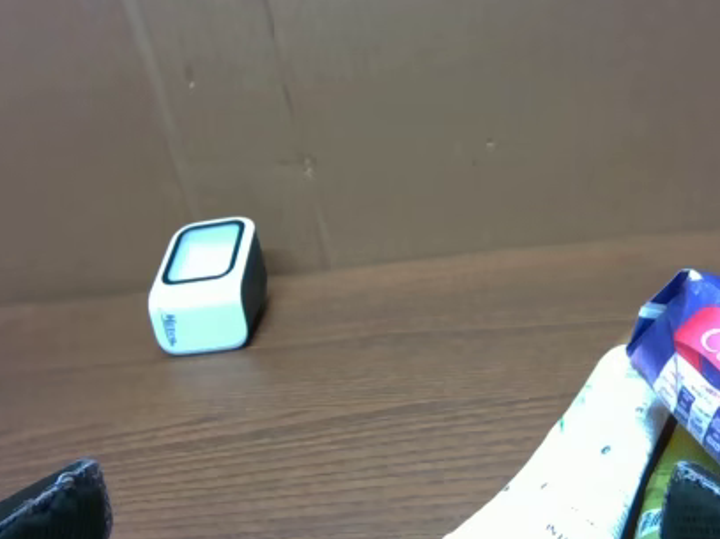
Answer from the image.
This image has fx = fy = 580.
deeper object, the spot at pixel (497, 416) vs the spot at pixel (413, 59): The spot at pixel (413, 59)
deeper object, the spot at pixel (681, 299) vs the spot at pixel (287, 425): The spot at pixel (287, 425)
deeper object, the spot at pixel (542, 273) vs the spot at pixel (342, 244): The spot at pixel (342, 244)
camera depth of the spot at pixel (421, 239): 627 millimetres
